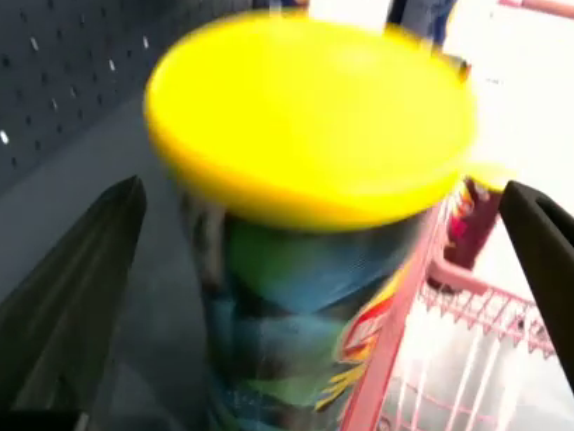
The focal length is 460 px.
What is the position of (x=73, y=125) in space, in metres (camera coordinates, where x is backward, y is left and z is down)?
(-0.376, 0.175, -0.074)

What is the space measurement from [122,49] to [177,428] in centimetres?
31.7

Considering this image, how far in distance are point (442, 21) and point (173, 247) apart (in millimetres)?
288

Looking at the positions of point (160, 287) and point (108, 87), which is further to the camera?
point (108, 87)

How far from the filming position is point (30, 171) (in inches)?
14.05

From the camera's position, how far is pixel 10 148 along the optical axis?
1.102ft

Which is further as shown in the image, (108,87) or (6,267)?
(108,87)

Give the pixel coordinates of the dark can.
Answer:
[469, 222]

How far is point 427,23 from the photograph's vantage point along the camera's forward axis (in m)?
0.382

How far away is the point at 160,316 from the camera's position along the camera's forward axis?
0.281 meters

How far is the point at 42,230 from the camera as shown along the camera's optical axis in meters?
0.325

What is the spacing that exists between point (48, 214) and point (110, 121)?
11.1cm

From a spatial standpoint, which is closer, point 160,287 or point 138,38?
point 160,287

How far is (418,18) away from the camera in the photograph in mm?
383

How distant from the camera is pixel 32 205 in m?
0.340

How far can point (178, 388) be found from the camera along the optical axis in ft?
0.826

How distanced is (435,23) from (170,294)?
0.306 m

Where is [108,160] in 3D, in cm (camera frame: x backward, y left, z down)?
(-38.1, 14.8, -4.5)
